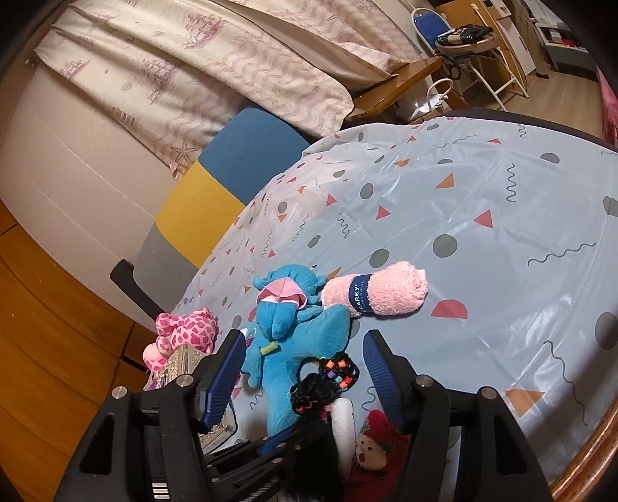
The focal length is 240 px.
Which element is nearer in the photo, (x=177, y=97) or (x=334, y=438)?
(x=334, y=438)

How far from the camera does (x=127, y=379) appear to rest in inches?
40.60

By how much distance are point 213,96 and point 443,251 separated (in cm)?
111.9

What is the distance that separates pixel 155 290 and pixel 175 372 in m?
0.97

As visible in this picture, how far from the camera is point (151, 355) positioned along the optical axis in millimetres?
454

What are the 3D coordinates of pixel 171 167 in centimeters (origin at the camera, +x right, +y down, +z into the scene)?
(-68.2, -52.7, 100.9)

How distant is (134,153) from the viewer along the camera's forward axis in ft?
3.06

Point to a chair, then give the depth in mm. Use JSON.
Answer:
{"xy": [217, 193], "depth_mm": 916}

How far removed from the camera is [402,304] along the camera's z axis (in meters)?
0.21

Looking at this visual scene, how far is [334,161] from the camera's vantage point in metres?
0.56

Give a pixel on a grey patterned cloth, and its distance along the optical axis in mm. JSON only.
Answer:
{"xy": [482, 201], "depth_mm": 217}

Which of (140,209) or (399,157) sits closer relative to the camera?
(399,157)

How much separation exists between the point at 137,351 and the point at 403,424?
1.72 metres

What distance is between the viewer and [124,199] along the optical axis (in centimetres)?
102.8

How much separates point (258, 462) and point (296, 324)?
0.17 m

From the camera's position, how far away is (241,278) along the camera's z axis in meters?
0.61

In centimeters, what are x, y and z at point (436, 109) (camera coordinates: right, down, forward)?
(49.7, -60.1, 63.5)

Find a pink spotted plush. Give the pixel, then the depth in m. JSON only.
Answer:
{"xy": [185, 332], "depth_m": 0.448}

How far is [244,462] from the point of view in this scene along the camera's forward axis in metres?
0.16

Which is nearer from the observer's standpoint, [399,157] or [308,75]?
[399,157]
